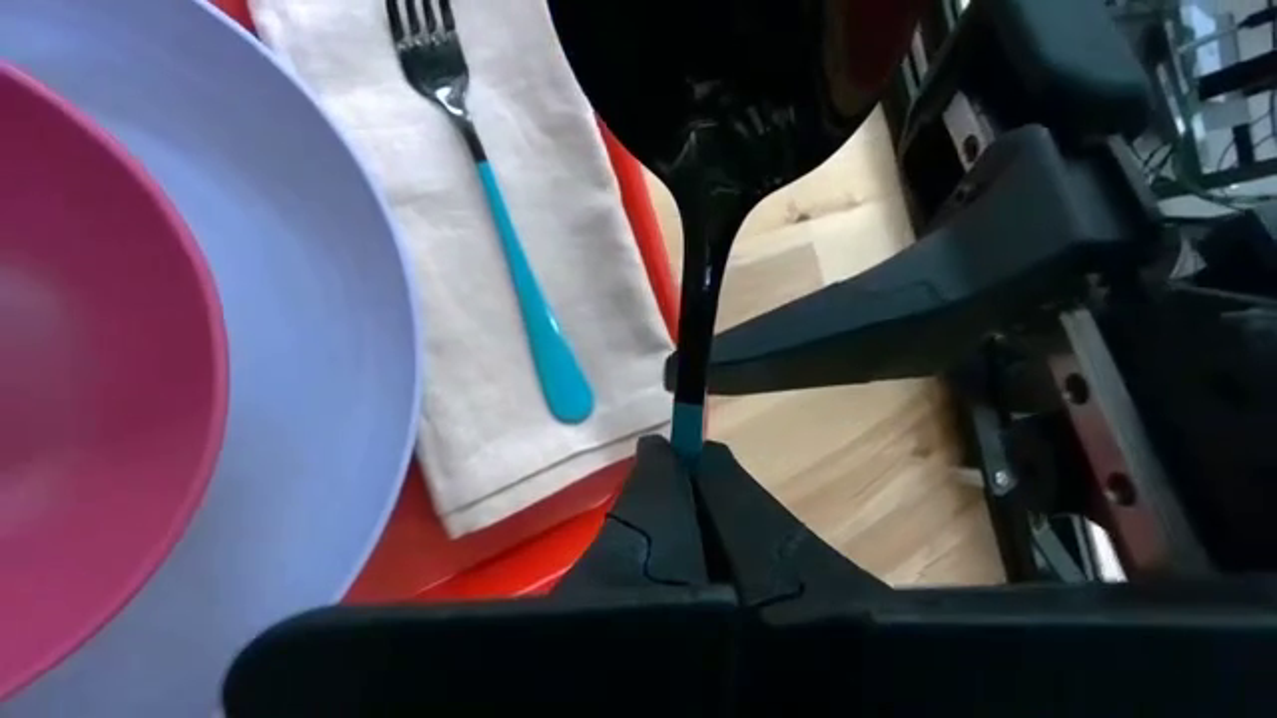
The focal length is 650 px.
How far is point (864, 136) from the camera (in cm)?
39.3
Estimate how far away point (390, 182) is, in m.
0.243
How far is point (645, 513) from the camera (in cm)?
7.8
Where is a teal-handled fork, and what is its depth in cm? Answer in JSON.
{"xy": [424, 32], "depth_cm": 25.0}
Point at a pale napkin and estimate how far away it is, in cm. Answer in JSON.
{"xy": [499, 451], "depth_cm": 25.6}
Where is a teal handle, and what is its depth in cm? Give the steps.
Position in the image: (565, 387)
Edges: (477, 165), (579, 421)
Size in the image = √((579 - 477)² + (421 - 165)²) = 276 px
True size ≈ 11.3 cm
Distance = focal length · true size / size in the image = 650 · 11.3 / 276 = 26.6 cm
